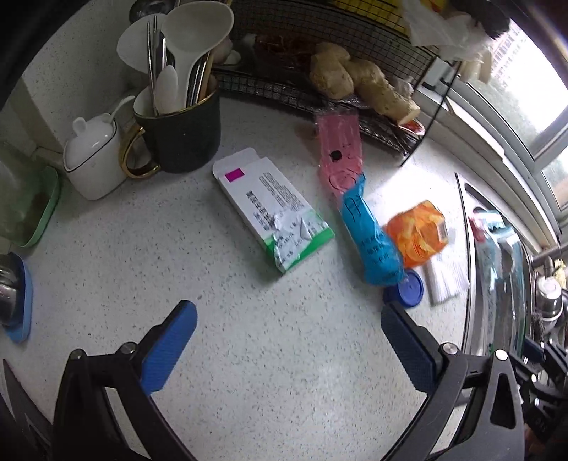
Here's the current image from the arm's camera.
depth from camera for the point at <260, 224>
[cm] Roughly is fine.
18cm or so.
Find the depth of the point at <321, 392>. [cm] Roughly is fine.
The point at <321, 392> sits about 16cm away.
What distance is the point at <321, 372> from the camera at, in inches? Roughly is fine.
Approximately 6in.
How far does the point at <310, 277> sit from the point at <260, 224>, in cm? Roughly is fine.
Just about 7cm.
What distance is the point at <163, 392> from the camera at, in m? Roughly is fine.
Depth: 0.13m.
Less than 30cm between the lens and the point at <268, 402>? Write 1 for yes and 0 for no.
1
